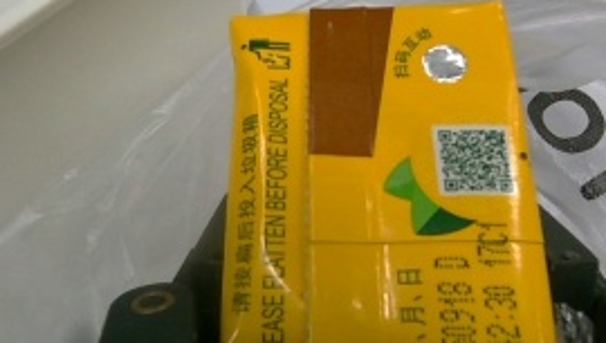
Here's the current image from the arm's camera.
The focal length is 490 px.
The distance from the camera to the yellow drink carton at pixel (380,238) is 7.1cm.
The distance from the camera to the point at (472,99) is 7.7cm.
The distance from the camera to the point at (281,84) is 8.2cm.
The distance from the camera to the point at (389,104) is 7.8cm.
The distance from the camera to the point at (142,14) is 14.1cm.
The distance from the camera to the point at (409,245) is 7.0cm.
